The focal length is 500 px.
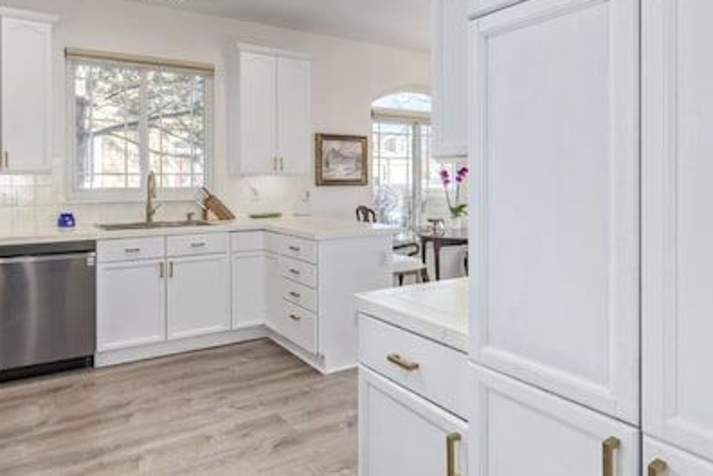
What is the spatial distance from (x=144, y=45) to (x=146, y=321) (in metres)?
2.26

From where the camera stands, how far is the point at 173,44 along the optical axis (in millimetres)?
4030

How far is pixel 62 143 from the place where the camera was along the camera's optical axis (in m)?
3.63

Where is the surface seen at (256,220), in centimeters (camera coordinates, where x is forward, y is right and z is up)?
(424, -88, 16)

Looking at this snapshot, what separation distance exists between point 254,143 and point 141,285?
5.10 ft

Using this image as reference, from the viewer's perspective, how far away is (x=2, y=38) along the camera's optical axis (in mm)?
3033

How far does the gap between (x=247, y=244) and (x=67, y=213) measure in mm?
1389

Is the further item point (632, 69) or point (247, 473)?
point (247, 473)

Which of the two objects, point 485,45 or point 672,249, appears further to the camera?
point 485,45

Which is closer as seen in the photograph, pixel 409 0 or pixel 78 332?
pixel 78 332

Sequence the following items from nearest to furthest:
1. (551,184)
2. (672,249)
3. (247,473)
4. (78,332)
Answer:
(672,249) < (551,184) < (247,473) < (78,332)

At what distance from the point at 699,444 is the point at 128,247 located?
3.32 metres

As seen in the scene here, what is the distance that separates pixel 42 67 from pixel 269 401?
2.76 metres

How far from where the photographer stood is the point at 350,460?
7.95 ft

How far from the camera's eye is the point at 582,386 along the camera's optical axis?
1.05m

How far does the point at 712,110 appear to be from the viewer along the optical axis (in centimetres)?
83

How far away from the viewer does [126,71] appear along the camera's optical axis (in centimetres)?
389

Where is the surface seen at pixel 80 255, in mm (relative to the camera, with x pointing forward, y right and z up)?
(3200, -1869, -109)

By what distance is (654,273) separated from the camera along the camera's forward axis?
3.02 ft

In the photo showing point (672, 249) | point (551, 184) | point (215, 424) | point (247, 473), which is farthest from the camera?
point (215, 424)

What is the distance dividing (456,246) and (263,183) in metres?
2.00

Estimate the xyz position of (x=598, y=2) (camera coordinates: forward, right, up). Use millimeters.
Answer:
(943, 455, 450)

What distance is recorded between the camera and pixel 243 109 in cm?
416
